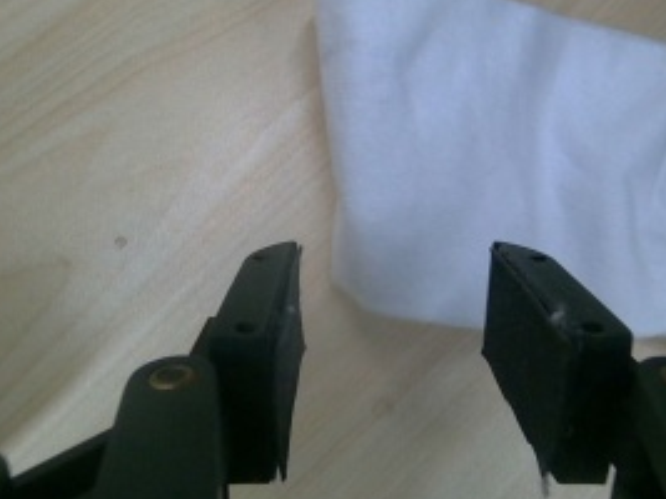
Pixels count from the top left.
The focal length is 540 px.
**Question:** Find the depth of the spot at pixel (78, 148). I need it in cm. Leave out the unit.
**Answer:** 14.7

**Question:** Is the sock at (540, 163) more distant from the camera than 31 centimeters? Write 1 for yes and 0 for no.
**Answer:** 0

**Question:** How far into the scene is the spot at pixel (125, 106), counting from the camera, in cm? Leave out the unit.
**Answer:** 15.0

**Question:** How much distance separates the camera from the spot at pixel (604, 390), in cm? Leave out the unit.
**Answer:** 6.5

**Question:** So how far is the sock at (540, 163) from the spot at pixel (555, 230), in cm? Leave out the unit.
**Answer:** 2.0

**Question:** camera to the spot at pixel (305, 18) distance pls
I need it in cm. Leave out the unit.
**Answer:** 15.9

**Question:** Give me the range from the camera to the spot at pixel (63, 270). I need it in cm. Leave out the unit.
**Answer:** 14.4

